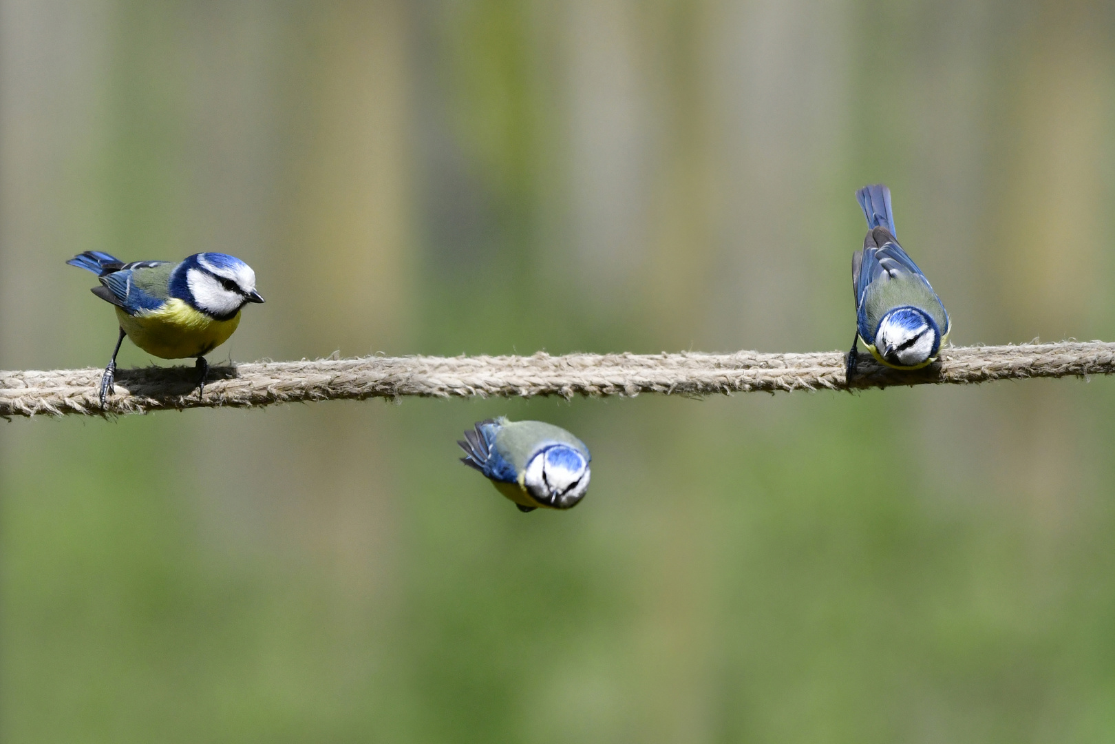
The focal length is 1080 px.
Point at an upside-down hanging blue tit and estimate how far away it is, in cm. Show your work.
Position in the image: (893, 295)
Opposite edges: (866, 187), (909, 367)
Apparent span = √((909 − 866)² + (367 − 187)²) = 185 px
Physical span ≈ 10.6 cm
Depth = focal length × physical span ÷ apparent span = 1080 × 10.6 ÷ 185 = 61.9 cm
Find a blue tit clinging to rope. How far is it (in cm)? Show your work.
Position in the image: (171, 304)
Opposite edges: (97, 295), (262, 300)
Apparent span = √((262 − 97)² + (300 − 295)²) = 165 px
Physical span ≈ 8.3 cm
Depth = focal length × physical span ÷ apparent span = 1080 × 8.3 ÷ 165 = 54.3 cm
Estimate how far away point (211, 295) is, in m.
0.539
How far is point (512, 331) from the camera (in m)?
0.798
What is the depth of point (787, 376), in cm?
49.4
